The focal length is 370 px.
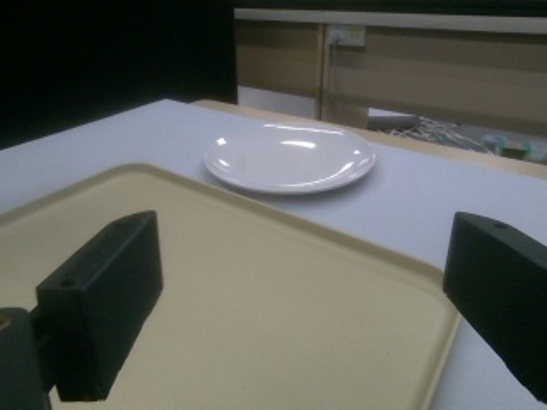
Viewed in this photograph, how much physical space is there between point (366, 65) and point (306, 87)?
238 mm

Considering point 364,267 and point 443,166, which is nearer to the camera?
point 364,267

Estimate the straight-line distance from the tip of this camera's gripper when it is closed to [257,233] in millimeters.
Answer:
223

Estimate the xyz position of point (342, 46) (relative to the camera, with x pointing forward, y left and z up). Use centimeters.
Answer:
(134.7, -25.1, 57.4)

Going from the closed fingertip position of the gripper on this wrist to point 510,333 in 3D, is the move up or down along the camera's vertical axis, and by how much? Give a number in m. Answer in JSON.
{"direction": "down", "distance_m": 0.021}

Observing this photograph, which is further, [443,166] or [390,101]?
[390,101]

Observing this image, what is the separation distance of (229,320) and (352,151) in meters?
0.299

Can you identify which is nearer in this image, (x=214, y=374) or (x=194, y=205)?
(x=214, y=374)

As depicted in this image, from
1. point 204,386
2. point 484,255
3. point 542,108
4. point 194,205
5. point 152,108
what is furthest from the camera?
point 542,108

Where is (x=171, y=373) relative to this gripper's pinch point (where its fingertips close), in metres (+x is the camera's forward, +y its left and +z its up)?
(0.105, 0.067, -0.093)

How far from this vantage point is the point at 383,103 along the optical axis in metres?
1.395

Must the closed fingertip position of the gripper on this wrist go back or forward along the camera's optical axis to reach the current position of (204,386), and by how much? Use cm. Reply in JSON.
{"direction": "forward", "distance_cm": 9.8}

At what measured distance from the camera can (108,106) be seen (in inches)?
27.91

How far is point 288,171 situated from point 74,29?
47.8 cm

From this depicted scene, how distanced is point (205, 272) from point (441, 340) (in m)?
0.171

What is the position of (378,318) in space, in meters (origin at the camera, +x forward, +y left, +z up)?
(0.251, -0.071, -0.077)

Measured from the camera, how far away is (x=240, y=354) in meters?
0.228

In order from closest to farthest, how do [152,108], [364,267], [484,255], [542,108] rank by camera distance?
[484,255]
[364,267]
[152,108]
[542,108]

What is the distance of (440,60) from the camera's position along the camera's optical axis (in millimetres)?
1252

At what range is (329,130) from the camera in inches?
20.35

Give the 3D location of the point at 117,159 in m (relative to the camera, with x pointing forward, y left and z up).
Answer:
(0.473, 0.201, 0.058)

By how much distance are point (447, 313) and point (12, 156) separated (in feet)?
1.753

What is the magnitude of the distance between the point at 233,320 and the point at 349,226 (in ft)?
0.483

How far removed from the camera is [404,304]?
0.853 feet

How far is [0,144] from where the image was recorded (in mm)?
573

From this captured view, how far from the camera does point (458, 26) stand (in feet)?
3.856

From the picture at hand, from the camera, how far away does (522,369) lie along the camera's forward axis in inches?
3.02
